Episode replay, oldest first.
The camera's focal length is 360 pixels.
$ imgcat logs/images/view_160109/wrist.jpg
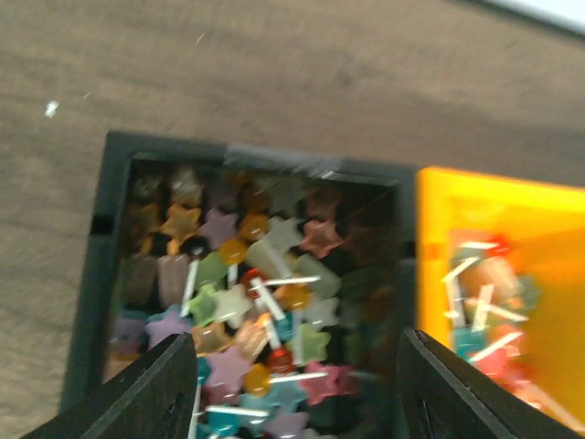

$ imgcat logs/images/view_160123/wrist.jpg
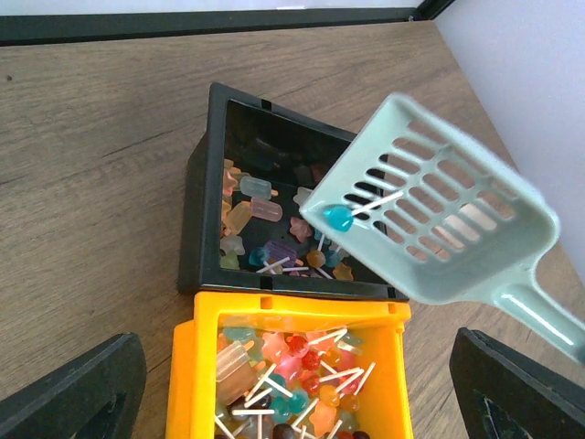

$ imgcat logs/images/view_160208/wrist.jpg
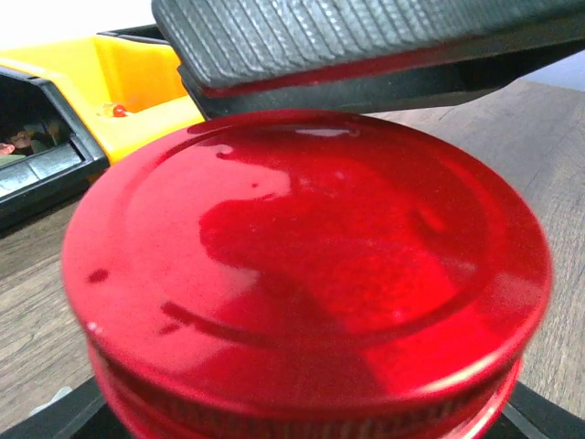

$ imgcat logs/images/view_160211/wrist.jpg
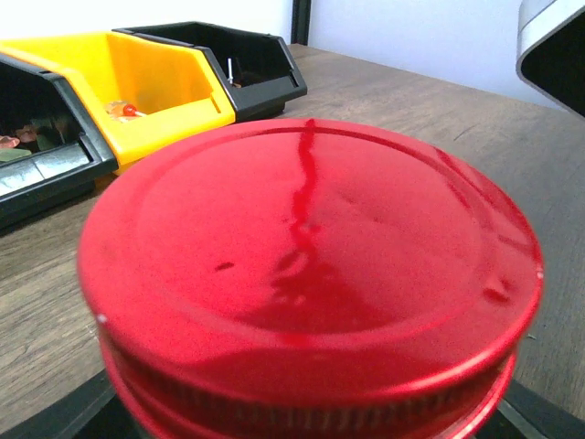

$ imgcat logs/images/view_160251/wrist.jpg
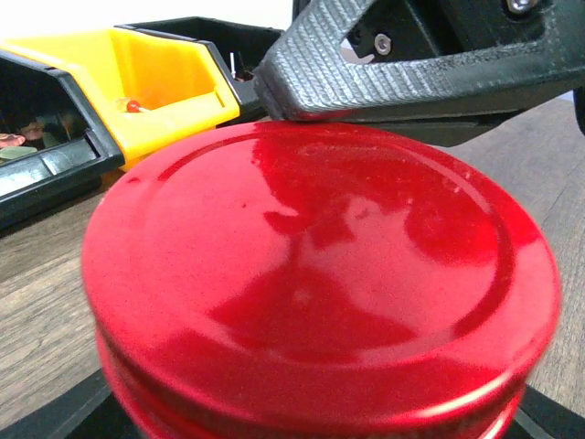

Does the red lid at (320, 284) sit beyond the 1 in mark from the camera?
yep
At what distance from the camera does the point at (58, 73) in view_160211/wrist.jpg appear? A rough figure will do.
~10 in
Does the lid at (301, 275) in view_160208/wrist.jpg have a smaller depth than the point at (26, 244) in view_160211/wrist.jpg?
yep
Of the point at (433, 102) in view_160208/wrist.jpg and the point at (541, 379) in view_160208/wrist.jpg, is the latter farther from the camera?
yep
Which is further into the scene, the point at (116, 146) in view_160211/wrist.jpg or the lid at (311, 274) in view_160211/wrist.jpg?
the point at (116, 146) in view_160211/wrist.jpg
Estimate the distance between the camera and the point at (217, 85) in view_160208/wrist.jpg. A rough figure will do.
~2 in
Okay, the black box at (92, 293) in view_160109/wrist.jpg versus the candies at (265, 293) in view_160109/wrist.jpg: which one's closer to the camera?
the black box
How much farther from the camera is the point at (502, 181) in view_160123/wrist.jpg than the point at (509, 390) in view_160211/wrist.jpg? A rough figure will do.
4 in
